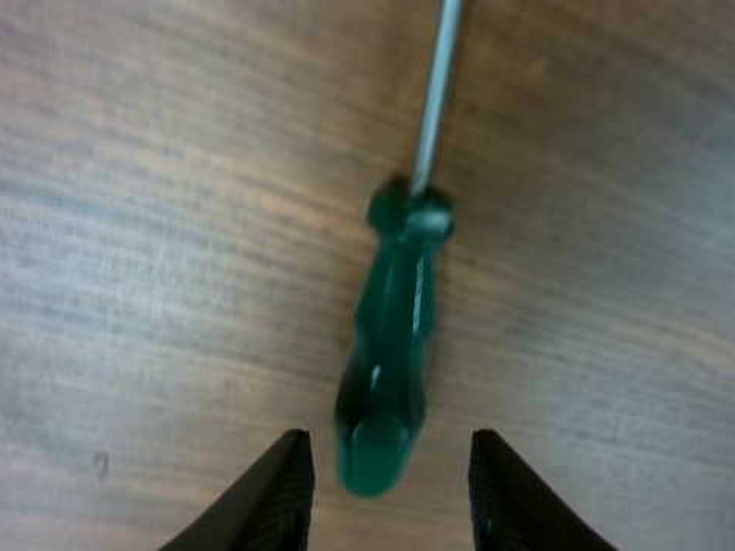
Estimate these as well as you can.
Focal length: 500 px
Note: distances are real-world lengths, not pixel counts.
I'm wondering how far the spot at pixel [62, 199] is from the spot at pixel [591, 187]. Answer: approx. 10.1 cm
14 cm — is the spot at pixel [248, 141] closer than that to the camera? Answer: yes
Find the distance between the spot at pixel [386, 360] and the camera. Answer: approx. 9.7 cm
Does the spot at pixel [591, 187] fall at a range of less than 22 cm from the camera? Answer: yes
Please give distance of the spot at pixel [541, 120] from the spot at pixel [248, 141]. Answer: approx. 5.3 cm
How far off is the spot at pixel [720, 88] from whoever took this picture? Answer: approx. 8.5 cm
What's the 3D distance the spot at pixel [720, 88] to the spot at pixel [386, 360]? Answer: approx. 7.9 cm
